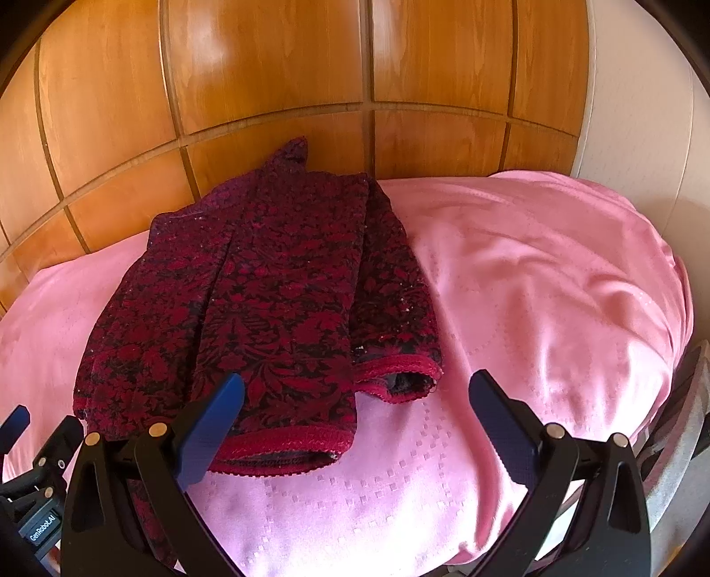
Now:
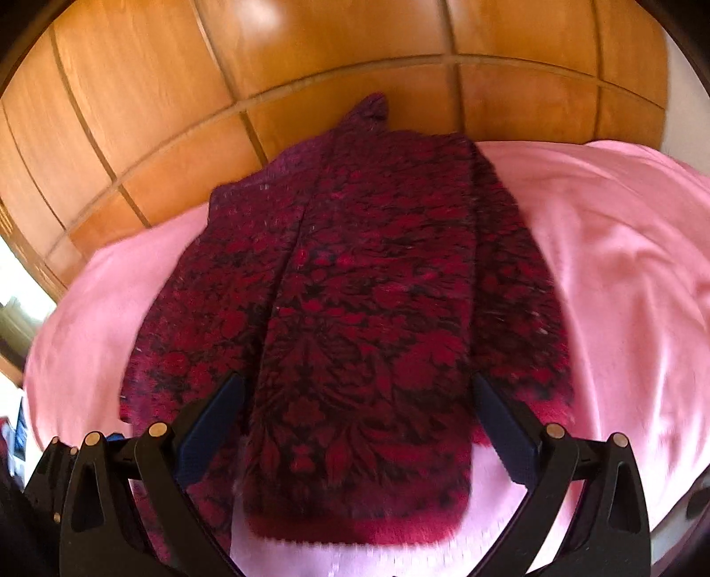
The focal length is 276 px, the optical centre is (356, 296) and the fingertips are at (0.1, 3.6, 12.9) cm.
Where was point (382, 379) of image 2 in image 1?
[284, 339]
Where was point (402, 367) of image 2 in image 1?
[298, 332]
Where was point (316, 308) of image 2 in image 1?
[240, 299]
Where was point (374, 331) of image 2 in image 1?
[279, 311]
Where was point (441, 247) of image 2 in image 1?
[332, 261]
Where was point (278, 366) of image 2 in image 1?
[214, 334]
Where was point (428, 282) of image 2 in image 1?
[319, 282]
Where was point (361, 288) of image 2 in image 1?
[271, 287]
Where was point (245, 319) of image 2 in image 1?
[187, 311]
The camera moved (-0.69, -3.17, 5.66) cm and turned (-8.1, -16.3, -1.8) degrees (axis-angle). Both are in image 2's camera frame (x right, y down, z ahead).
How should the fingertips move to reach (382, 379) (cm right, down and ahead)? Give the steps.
In image 1: (284, 339)
Lens distortion: small
Corrected for the turn = (284, 339) rotated by (8.1, 16.3, 1.8) degrees = (364, 298)
Disparity in y = 298 - 379 = -81 px
Pixels from centre = 298 - 296 = 2 px
Depth = (focal length × move down - pixels from centre × move ahead) / disparity = (276 × (-3.17) - 2 × 5.66) / (-81) = (-874.92 - 11.32) / (-81) = -886.24 / (-81) = 10.9 cm
Right of the camera = (x - centre x) × depth / focal length = (382 - 356) × 10.9 / 276 = 1.0 cm
Down from the camera = (y - centre y) × depth / focal length = (379 - 296) × 10.9 / 276 = 3.3 cm
From the fingertips = (right, down, depth) - fingertips = (1.0, 3.3, 10.9) - (0.1, 3.6, 12.9) = (0.9, -0.3, -2.0) cm
Between the fingers? yes
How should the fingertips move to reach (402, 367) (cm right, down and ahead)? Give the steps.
In image 1: (298, 332)
Lens distortion: small
Corrected for the turn = (298, 332) rotated by (8.1, 16.3, 1.8) degrees = (377, 292)
Disparity in y = 292 - 367 = -75 px
Pixels from centre = 292 - 296 = -4 px
Depth = (focal length × move down - pixels from centre × move ahead) / disparity = (276 × (-3.17) - (-4) × 5.66) / (-75) = (-874.92 - (-22.64)) / (-75) = -852.28 / (-75) = 11.4 cm
Right of the camera ≈ 2.0 cm
Down from the camera ≈ 3.1 cm
From the fingertips = (right, down, depth) - fingertips = (2.0, 3.1, 11.4) - (0.1, 3.6, 12.9) = (1.9, -0.5, -1.5) cm
Between the fingers? yes
